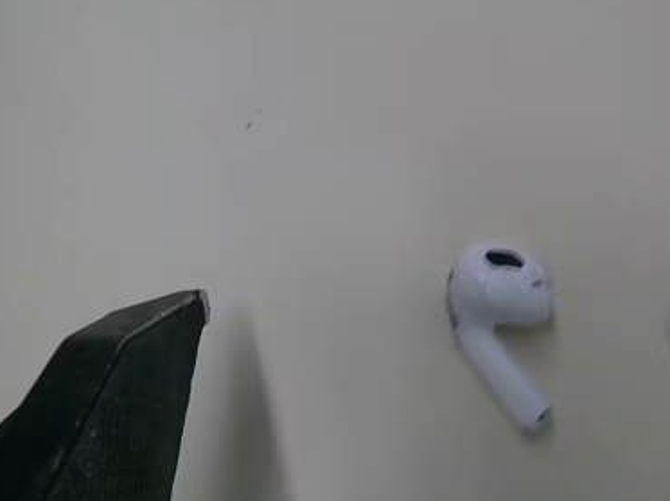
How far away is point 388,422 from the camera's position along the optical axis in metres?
0.112

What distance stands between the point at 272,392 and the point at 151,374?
0.119ft

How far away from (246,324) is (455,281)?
0.035m

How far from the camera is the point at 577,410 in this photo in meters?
0.108

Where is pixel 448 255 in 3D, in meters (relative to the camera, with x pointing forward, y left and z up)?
(0.117, -0.019, -0.001)

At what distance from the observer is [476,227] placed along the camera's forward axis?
0.386 feet

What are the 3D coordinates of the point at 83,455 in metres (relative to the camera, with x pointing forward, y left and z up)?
(0.065, 0.022, -0.018)

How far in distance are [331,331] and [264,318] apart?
0.011 metres

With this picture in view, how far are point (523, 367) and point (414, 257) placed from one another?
0.025 m

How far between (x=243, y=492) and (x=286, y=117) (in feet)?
0.212

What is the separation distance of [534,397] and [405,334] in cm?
2.3

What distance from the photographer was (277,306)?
11.9 cm

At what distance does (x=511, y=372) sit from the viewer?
10.9 cm

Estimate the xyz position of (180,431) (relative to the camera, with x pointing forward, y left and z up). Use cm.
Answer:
(9.5, 2.0, -2.4)

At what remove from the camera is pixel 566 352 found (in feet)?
0.363

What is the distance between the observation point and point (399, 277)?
11.8 cm

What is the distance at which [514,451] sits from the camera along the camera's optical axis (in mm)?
109

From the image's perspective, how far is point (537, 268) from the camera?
0.112 m
